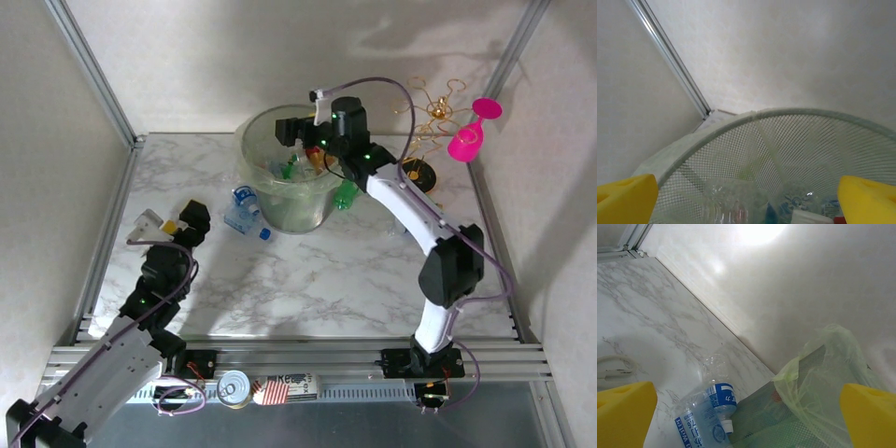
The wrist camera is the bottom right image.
Input: what is distance between the blue label at pixel (x=709, y=408) and the point at (x=760, y=362)
Give it in millimetres.
Output: 369 mm.
Input: How far is the point at (x=815, y=361) from me, looking through this camera (millimetres)?
Output: 281 mm.
Input: How far is the blue label at pixel (x=709, y=408) from where the picture was taken (millimetres)?
Output: 312 mm.
Input: Which sits closer to the camera, the point at (x=689, y=434) or the point at (x=826, y=299), in this frame?
Output: The point at (x=689, y=434).
Input: distance from the point at (x=689, y=434) to the point at (x=869, y=307) (millimetres)?
Output: 561 mm.
Input: Which sits closer to the camera, the point at (x=760, y=362) or the point at (x=869, y=307), in this frame?
Output: The point at (x=869, y=307).
Input: Estimate how far from the lens the point at (x=818, y=340) is. Give it in millimetres.
Output: 291 mm.
Input: Need depth of the point at (x=786, y=394) from the camera. Give it in millimetres.
Output: 285 mm.
